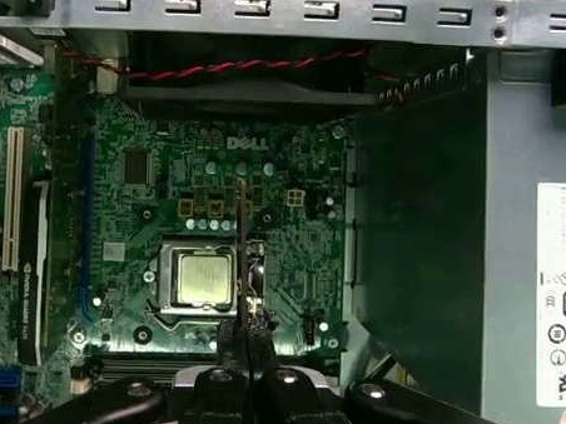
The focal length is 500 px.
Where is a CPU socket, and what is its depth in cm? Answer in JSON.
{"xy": [195, 265], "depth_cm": 30.5}
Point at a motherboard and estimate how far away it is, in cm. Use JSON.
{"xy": [95, 258], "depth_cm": 30.9}
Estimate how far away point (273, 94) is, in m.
0.170
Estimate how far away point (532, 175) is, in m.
0.173
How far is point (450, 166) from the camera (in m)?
0.199
